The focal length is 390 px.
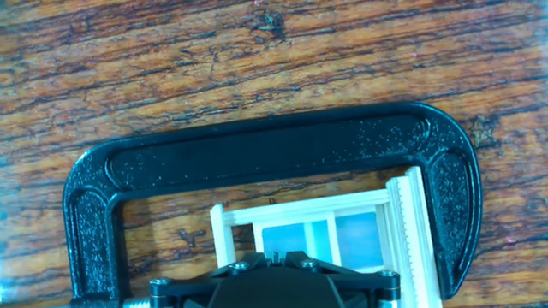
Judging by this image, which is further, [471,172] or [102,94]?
[102,94]

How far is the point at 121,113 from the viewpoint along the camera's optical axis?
0.964 ft

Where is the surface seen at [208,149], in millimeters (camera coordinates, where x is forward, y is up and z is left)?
(280, 8, 50)

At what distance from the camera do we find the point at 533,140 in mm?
286

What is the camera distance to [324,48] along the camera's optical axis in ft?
0.951

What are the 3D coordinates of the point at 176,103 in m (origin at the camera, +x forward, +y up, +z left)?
(0.293, 0.043, 0.076)

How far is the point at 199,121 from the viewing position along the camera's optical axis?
29.2 centimetres

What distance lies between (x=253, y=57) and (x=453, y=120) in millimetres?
151

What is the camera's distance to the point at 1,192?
0.971ft

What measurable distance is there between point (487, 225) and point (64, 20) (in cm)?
35.3

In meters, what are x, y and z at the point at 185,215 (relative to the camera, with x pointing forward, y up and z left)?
(0.292, -0.042, 0.069)

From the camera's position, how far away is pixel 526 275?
0.285m

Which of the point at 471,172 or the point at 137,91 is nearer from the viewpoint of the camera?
the point at 471,172

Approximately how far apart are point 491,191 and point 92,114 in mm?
304

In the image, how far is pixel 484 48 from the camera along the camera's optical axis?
28.7 cm

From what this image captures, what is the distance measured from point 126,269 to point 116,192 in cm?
5.8

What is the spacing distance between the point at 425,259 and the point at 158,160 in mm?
200

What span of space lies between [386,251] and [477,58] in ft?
0.517

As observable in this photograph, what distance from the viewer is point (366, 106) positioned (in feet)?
0.913

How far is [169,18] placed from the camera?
0.293 metres
